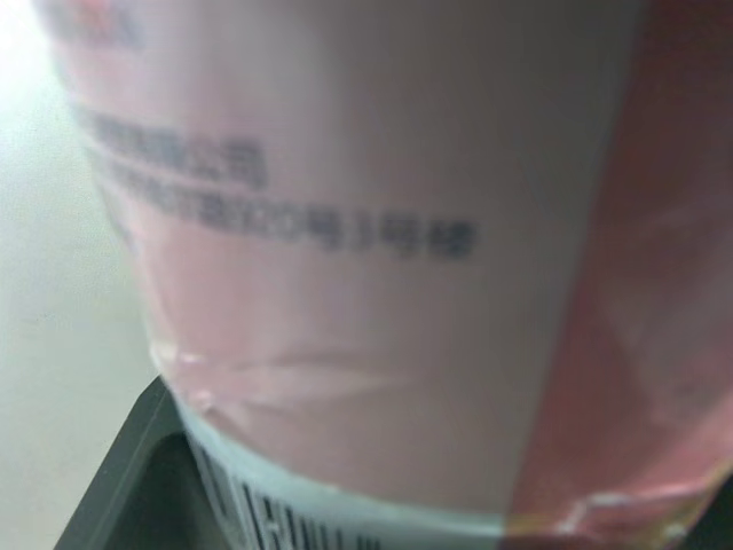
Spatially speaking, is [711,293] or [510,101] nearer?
[510,101]

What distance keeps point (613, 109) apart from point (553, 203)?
0.063ft

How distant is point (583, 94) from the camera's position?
77mm

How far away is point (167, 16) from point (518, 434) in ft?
0.315

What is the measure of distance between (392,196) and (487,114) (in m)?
0.021

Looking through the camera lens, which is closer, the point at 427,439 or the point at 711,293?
the point at 427,439

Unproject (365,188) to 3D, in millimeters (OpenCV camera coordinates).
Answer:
(0, -15, 78)

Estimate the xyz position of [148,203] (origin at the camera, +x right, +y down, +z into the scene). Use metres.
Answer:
(-0.047, -0.015, 0.096)

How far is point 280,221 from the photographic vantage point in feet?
0.267

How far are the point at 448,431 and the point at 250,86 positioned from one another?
68 millimetres

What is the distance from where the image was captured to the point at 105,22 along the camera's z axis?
0.087 metres

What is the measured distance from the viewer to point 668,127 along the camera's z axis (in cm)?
8.1

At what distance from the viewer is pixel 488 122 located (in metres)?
0.076

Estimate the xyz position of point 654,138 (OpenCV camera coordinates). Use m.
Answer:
(0.053, -0.026, 0.083)

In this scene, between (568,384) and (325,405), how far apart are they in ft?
0.225

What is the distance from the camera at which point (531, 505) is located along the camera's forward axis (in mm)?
67

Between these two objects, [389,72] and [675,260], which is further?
[675,260]

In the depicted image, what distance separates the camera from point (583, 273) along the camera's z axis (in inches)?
4.52

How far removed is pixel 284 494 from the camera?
0.065 meters

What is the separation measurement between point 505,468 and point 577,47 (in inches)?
2.78

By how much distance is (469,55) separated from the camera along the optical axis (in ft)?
0.242
